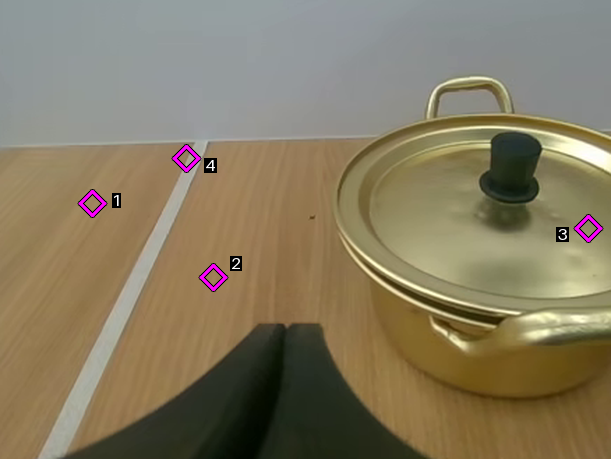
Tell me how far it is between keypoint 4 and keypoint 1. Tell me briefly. Straight line: 0.084 m.
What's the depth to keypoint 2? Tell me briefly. Roughly 0.338 m from the viewpoint.
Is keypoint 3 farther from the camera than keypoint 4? no
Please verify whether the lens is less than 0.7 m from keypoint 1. yes
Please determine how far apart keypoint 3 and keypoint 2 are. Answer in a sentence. My estimate is 0.212 m.
